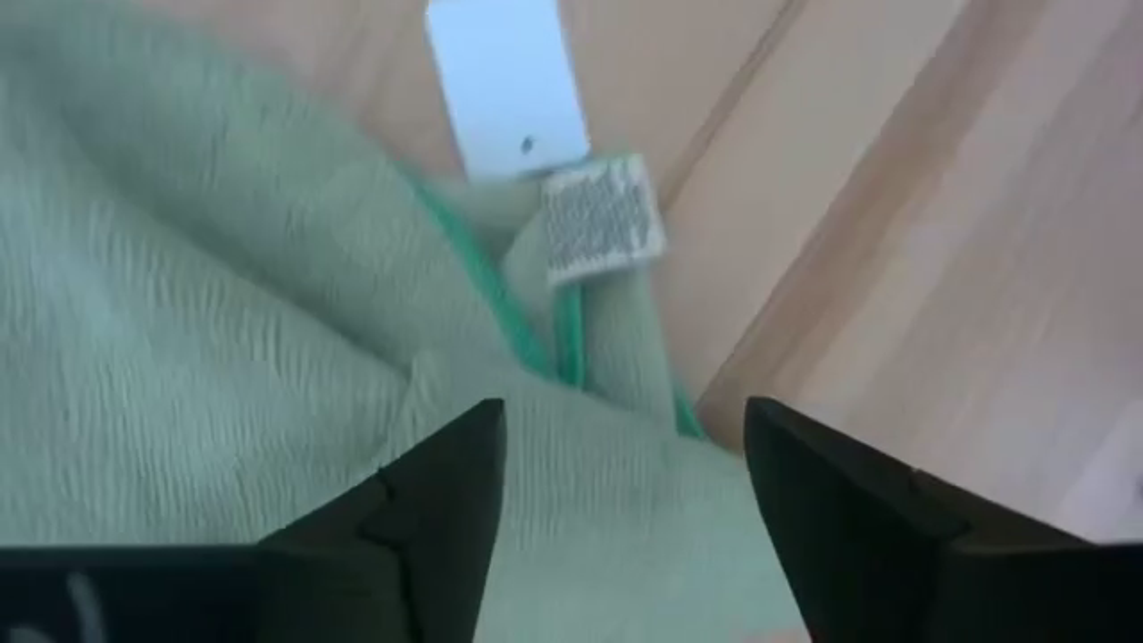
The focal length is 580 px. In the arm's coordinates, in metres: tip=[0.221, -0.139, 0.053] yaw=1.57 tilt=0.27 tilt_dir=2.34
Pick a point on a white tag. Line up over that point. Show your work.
White tag: at (493, 36)
Going straight down, the gripper lands at: (580, 370)
Gap right in the image: about -0.020 m
Gap up in the image: about 0.089 m
Image right, in the arm's axes = (cos(yaw), sin(yaw)) = (cos(1.57), sin(1.57)) = (0.001, 1.000)
Image up, in the arm's axes = (-sin(yaw), cos(yaw)) = (-1.000, 0.001)
Move = gap right * image right + gap up * image up = -0.020 * (0.001, 1.000) + 0.089 * (-1.000, 0.001) = (-0.089, -0.020) m
New position = tip + move = (0.221, -0.139) + (-0.089, -0.020) = (0.132, -0.159) m
Length of the move = sqrt((-0.089)^2 + (-0.020)^2) = 0.091 m
Lined up to begin with (within 0.02 m)? 0.091 >= 0.02, so no
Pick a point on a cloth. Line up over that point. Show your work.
Cloth: at (272, 302)
Going straight down, the gripper lands at: (580, 370)
Gap right in the image: about -0.076 m
Gap up in the image: about 0.020 m
Image right, in the arm's axes = (cos(yaw), sin(yaw)) = (cos(1.57), sin(1.57)) = (0.001, 1.000)
Image up, in the arm's axes = (-sin(yaw), cos(yaw)) = (-1.000, 0.001)
Move = gap right * image right + gap up * image up = -0.076 * (0.001, 1.000) + 0.020 * (-1.000, 0.001) = (-0.020, -0.076) m
New position = tip + move = (0.221, -0.139) + (-0.020, -0.076) = (0.201, -0.215) m
Length of the move = sqrt((-0.020)^2 + (-0.076)^2) = 0.079 m
Lined up to begin with (within 0.02 m)? 0.079 >= 0.02, so no
